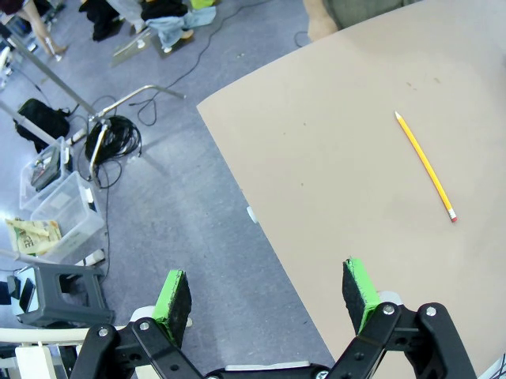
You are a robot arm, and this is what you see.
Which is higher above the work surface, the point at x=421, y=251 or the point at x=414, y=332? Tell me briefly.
The point at x=414, y=332 is higher.
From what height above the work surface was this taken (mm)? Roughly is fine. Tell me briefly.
The camera is at 360 mm.
